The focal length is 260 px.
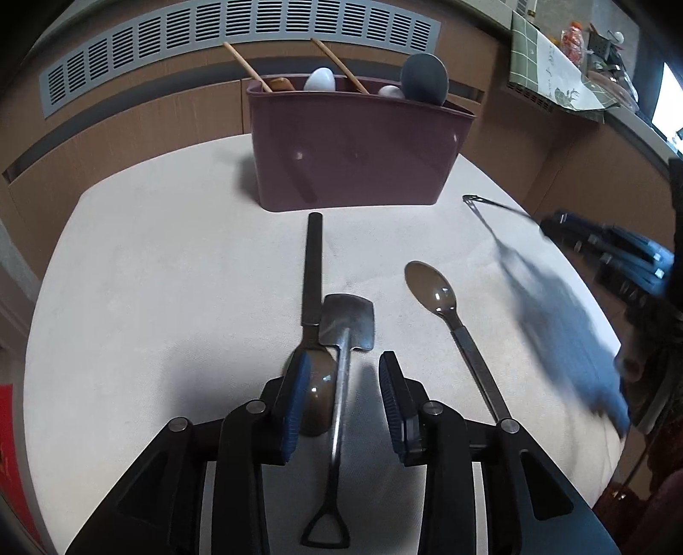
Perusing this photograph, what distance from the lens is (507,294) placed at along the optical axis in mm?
189

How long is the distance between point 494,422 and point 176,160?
412mm

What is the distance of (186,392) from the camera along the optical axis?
0.118m

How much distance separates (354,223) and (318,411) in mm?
148

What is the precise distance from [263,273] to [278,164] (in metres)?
0.082

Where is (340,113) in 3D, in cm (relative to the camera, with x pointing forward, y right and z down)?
(15.1, -0.2, -11.9)

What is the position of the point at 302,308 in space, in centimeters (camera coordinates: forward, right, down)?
(15.9, -2.5, 1.2)

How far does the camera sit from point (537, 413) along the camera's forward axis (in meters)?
0.129

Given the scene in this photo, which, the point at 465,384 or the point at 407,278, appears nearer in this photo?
the point at 465,384

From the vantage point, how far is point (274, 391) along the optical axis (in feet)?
0.292

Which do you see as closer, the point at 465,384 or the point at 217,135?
the point at 465,384

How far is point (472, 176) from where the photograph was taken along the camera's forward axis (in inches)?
12.44

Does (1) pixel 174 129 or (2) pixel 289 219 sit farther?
(1) pixel 174 129

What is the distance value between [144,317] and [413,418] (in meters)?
0.170

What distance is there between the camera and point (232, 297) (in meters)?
0.158

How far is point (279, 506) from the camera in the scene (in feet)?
0.298

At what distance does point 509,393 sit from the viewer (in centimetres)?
13.8
